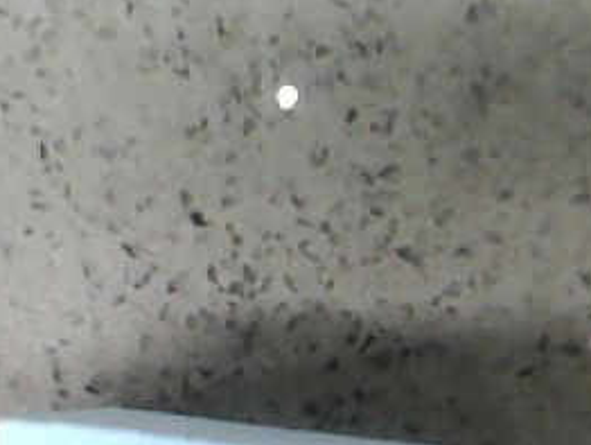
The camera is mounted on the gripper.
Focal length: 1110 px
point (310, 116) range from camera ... 17.0 centimetres
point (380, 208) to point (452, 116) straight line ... 1.8 centimetres
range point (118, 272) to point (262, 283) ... 2.2 centimetres
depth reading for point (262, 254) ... 16.7 centimetres
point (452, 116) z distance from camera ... 16.9 centimetres
